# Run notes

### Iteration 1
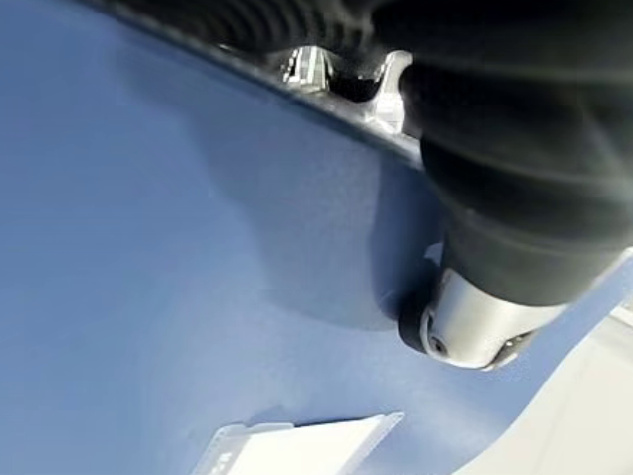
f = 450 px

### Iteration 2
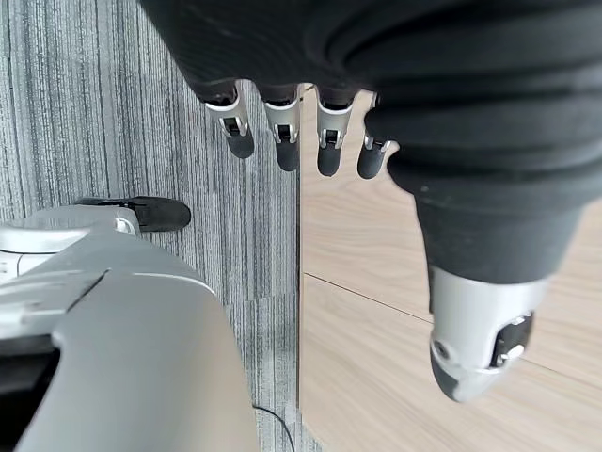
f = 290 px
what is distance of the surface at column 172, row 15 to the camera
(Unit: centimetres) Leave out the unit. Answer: 6.4
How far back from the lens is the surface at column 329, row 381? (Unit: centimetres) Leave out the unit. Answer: 69.7
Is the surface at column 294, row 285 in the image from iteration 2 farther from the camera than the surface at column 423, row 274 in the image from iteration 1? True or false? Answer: true
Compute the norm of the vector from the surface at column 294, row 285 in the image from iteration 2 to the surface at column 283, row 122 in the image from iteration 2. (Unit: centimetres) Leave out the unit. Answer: 66.0
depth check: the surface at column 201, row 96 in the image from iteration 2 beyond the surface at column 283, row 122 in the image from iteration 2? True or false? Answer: false
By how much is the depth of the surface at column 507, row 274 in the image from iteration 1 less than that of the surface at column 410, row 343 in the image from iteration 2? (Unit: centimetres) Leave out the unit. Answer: 40.0
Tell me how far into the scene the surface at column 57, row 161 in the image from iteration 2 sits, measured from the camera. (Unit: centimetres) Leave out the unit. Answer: 48.4
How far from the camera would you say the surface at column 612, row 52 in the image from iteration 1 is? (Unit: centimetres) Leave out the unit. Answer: 4.9
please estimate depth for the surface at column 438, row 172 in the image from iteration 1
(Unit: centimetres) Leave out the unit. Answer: 8.3
